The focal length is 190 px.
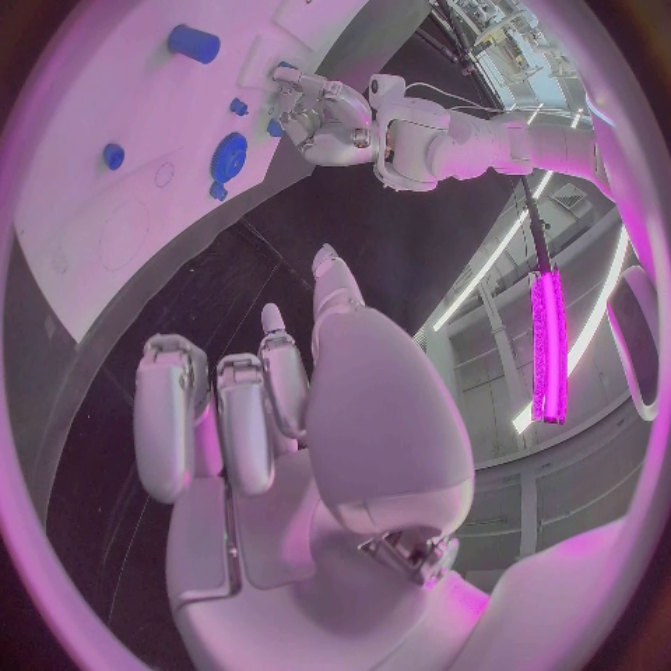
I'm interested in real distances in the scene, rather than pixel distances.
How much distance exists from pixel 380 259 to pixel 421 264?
0.943 ft

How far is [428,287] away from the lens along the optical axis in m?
1.211

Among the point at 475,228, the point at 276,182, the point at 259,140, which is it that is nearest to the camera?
the point at 259,140

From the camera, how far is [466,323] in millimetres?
2473

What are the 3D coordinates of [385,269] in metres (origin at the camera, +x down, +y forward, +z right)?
(-0.331, 1.136, 0.347)

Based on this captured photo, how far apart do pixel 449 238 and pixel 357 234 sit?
0.626m

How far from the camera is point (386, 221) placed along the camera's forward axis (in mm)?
984

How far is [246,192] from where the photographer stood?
32.4 cm

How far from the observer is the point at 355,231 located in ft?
3.298

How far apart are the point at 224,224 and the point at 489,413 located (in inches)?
117.25

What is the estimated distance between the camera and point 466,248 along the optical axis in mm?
1061

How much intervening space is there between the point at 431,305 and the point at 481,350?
178.2cm

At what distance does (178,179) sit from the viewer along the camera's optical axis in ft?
0.468

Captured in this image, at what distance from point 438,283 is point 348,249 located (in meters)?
0.678

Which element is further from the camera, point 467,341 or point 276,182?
point 467,341

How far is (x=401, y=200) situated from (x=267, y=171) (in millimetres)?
852

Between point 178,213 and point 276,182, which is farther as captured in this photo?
point 276,182

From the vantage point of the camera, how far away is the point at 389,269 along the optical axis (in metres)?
1.138

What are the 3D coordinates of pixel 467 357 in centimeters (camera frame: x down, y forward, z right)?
(27.0, 241.3, 207.8)

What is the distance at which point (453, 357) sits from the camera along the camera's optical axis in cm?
256.0

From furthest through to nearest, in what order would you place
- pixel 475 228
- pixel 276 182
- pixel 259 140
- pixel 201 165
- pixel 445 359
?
pixel 445 359
pixel 475 228
pixel 276 182
pixel 259 140
pixel 201 165

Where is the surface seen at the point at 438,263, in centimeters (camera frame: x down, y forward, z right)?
(-38.4, 112.0, 72.8)

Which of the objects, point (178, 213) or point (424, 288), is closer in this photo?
point (178, 213)
